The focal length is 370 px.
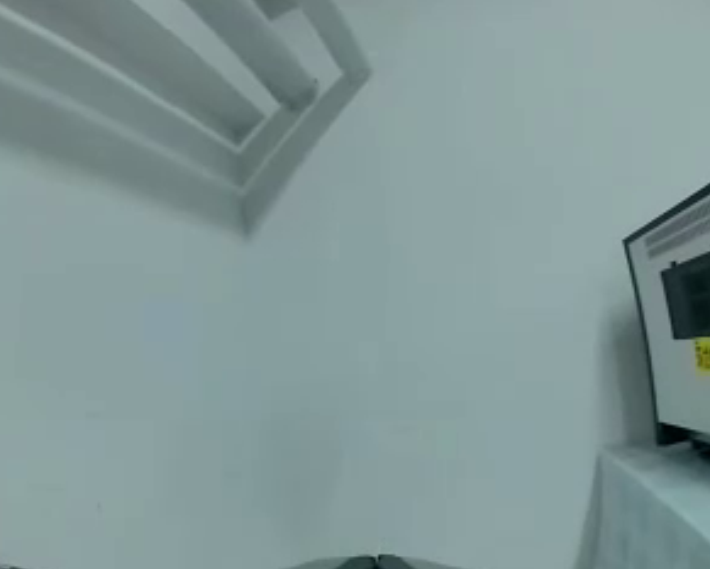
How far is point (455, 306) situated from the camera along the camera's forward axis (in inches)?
38.37

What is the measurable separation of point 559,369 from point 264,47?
1.23 meters

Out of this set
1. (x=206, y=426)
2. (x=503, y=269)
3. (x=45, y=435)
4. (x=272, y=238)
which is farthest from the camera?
(x=272, y=238)

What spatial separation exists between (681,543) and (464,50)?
1365 millimetres

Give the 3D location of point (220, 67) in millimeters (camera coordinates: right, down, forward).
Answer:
(-429, -719, 1147)

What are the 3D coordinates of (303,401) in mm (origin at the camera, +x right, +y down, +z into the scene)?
(-162, 355, 1087)

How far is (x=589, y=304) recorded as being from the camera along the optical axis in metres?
0.85

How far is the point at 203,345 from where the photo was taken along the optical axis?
0.96 metres

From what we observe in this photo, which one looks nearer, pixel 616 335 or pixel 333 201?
pixel 616 335

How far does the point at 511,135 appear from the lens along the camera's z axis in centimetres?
100.6

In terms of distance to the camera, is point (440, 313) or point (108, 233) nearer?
point (108, 233)

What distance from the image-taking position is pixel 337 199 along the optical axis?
117.1 cm

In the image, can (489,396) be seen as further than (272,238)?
No

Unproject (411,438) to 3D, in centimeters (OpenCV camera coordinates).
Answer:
(15.5, 42.1, 94.6)

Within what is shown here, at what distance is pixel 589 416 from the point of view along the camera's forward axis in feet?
2.59

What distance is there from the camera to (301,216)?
1.21 metres

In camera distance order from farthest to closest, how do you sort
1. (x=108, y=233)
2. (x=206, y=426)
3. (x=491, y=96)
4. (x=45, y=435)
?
(x=491, y=96), (x=206, y=426), (x=108, y=233), (x=45, y=435)

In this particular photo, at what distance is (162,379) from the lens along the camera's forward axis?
31.45 inches

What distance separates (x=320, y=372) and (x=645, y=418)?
0.92 metres

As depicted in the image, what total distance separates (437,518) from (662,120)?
1.30m

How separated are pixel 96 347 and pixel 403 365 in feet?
2.47

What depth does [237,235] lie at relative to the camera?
4.098ft

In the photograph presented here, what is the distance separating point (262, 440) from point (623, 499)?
976mm
